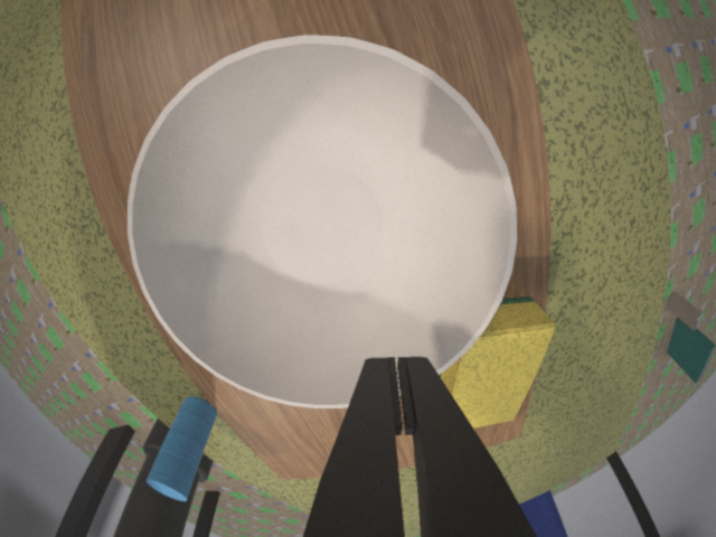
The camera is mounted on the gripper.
The bowl at (320, 217) sits 5.7 in from the camera.
Looking through the camera, the cylinder at (182, 449) is about 6.5 in away.
The image puts pixel (308, 338) at a depth of 6.3 in.
A string stretched from the cylinder at (182, 449) to the sponge at (501, 363) would measure 9.1 in.
The camera sees pixel (521, 384) at a depth of 6.3 in.
Measured from the camera, pixel (290, 165) is 5.2 in away.
